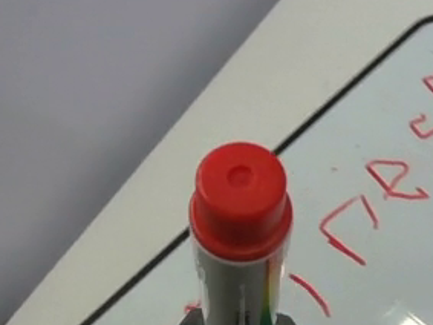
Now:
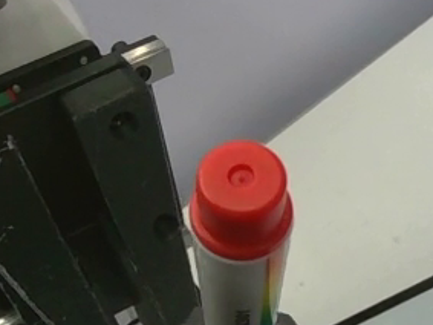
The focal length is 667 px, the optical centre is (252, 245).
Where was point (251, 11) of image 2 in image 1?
[42, 120]
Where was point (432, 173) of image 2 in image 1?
hidden
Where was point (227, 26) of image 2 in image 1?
[23, 137]
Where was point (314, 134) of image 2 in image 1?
[122, 209]
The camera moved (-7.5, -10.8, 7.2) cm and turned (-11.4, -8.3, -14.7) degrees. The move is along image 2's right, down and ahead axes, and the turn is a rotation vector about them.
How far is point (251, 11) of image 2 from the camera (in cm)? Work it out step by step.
Same point in image 1: (42, 120)
Lens distortion: small
Without the rotation = (42, 120) rotated by (11.4, 8.3, 14.7) degrees = (190, -57)
Disparity in y = -57 - 11 = -68 px
Pixels from centre = -57 - 245 = -302 px
Depth = (focal length * move down - pixels from centre * move ahead) / disparity = (667 * (-10.8) - (-302) * 7.2) / (-68) = (-7203.6 - (-2174.4)) / (-68) = -5029.2 / (-68) = 74.0 cm
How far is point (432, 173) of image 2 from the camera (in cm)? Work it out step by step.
Same point in image 1: hidden, so can't triangulate
Estimated depth: about 63.6 cm
